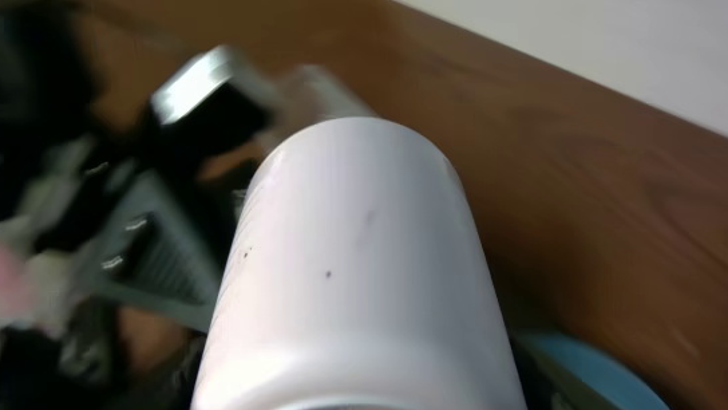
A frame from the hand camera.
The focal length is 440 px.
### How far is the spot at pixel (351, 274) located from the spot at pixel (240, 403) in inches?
1.1

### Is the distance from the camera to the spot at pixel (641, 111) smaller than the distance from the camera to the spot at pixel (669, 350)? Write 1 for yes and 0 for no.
0

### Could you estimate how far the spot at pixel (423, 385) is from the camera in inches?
2.6

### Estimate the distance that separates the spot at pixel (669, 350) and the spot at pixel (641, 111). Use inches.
11.9

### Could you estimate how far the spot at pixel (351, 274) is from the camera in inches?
3.1

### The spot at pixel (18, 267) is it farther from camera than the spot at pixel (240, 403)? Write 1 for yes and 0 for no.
1

